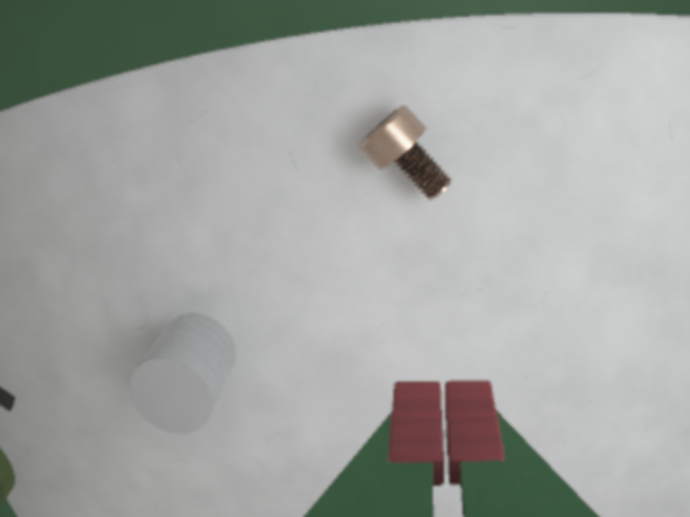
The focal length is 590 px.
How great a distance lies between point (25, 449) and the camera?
1.576 ft

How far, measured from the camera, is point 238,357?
42.4cm

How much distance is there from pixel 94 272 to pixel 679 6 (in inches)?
41.50

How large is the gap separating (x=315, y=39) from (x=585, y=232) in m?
0.215

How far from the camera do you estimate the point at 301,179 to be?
14.74 inches

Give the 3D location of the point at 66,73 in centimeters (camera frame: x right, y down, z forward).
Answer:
(-56.3, -37.6, 105.7)

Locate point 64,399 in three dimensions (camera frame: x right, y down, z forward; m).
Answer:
(-0.243, 0.112, 0.454)

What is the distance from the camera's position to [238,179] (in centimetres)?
37.8

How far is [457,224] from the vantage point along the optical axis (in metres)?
0.375

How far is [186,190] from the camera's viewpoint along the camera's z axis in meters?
0.383

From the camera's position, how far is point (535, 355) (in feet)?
1.322

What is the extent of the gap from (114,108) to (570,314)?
1.130ft

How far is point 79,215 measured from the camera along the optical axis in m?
0.396
